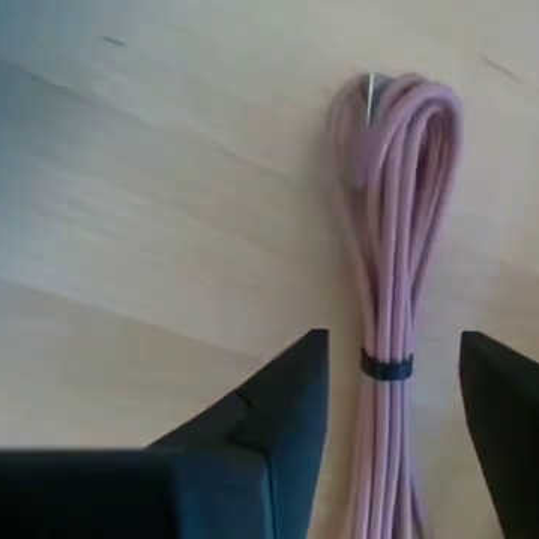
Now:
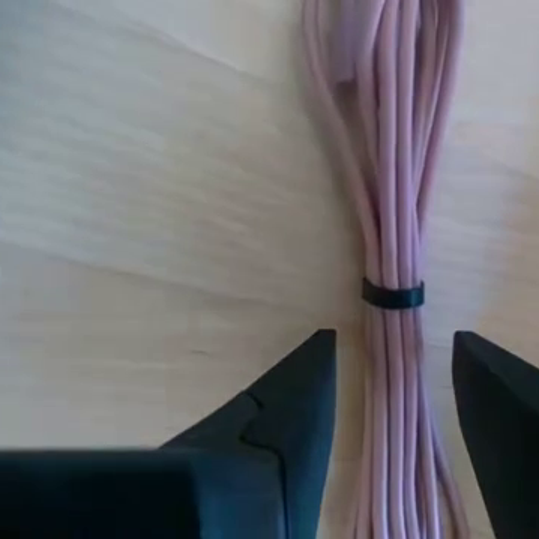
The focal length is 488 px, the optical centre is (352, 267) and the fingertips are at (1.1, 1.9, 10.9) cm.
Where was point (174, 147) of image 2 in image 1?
[204, 228]
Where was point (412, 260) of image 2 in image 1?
[403, 339]
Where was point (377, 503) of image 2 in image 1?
[359, 531]
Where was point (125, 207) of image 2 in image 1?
[159, 274]
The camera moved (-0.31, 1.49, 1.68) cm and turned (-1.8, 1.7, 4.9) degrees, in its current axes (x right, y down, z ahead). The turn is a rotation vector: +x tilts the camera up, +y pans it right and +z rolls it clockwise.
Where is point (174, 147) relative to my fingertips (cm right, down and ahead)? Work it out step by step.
In image 1: (204, 228)
Lens distortion: small
With the camera's turn undone = (204, 228) rotated by (1.8, -1.7, -4.9) degrees = (184, 226)
Disparity in y = 226 - 147 = 79 px
Pixels from centre = 226 - 267 = -41 px
Depth = (focal length * move down - pixels from centre * move ahead) / disparity = (488 * 1.49 - (-41) * 1.68) / 79 = (727.12 - (-68.88)) / 79 = 796 / 79 = 10.1 cm
Right of the camera = (x - centre x) * depth / focal length = (174 - 352) * 10.1 / 488 = -3.7 cm
Down from the camera = (y - centre y) * depth / focal length = (147 - 267) * 10.1 / 488 = -2.5 cm
Offset = (right, down, depth) - fingertips = (-3.7, -2.5, 10.1) - (1.1, 1.9, 10.9) = (-4.8, -4.4, -0.8) cm
Would the fingertips close on that exact spot? no
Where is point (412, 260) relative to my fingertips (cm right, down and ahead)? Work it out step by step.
In image 1: (403, 339)
Lens distortion: small
With the camera's turn undone = (403, 339) rotated by (1.8, -1.7, -4.9) degrees = (394, 319)
Disparity in y = 319 - 260 = 59 px
Pixels from centre = 319 - 267 = 52 px
Depth = (focal length * move down - pixels from centre * move ahead) / disparity = (488 * 1.49 - 52 * 1.68) / 59 = (727.12 - 87.36) / 59 = 639.76 / 59 = 10.8 cm
Right of the camera = (x - centre x) * depth / focal length = (412 - 352) * 10.8 / 488 = 1.3 cm
Down from the camera = (y - centre y) * depth / focal length = (260 - 267) * 10.8 / 488 = -0.2 cm
Offset = (right, down, depth) - fingertips = (1.3, -0.2, 10.8) - (1.1, 1.9, 10.9) = (0.2, -2.1, -0.1) cm
Would the fingertips close on that exact spot? no
